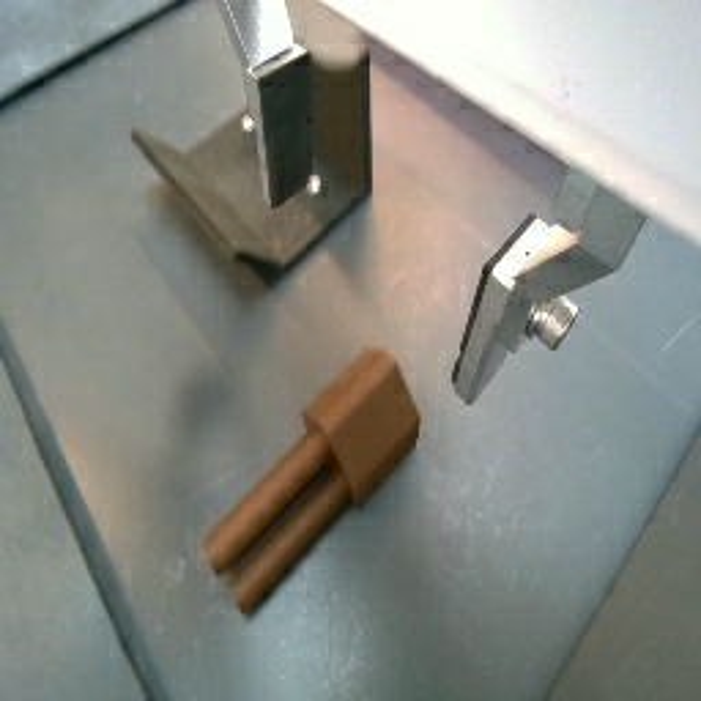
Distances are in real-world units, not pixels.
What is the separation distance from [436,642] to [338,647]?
4.1cm

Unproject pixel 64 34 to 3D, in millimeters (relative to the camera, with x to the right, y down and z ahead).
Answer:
(-248, -214, 379)

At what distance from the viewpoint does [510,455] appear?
20.9 cm

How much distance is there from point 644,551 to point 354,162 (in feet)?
0.725

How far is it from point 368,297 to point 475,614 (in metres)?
0.138

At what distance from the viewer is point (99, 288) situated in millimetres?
273

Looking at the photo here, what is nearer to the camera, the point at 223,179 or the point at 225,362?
the point at 225,362

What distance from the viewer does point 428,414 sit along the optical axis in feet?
0.727

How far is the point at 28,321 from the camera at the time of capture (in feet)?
0.871

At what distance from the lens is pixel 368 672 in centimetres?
17.5

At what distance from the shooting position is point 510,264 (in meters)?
0.102

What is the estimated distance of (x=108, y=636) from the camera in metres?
0.175

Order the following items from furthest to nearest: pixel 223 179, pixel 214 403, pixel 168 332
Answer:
1. pixel 223 179
2. pixel 168 332
3. pixel 214 403

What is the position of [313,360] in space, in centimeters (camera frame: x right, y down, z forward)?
(-1.6, 0.3, 24.0)

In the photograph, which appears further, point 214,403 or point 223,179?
point 223,179

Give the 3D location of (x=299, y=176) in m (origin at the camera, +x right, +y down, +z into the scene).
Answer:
(-0.017, -0.052, 0.167)

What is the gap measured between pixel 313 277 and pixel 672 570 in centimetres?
20.2

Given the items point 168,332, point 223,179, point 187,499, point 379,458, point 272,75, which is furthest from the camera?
point 223,179

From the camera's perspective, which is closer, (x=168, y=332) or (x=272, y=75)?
(x=272, y=75)

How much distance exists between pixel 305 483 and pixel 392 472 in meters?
0.049

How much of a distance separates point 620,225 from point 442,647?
14.5 centimetres

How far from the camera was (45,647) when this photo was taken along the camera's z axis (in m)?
0.161

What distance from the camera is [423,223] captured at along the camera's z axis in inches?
10.95
